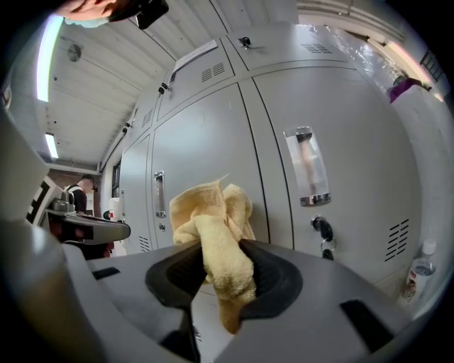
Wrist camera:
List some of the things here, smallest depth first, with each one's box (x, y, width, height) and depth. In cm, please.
gray metal locker: [152, 84, 116, 164], 18.0 cm
gray metal locker: [120, 135, 33, 119], 28.6 cm
gray metal locker: [123, 72, 44, 78], 34.0 cm

